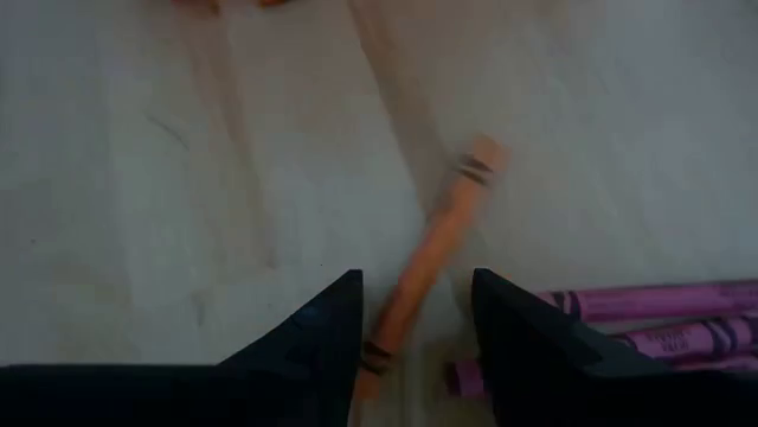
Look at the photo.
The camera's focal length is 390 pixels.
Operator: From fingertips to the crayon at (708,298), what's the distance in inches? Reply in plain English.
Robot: From the fingertips, the distance to the crayon at (708,298) comes to 3.1 inches.
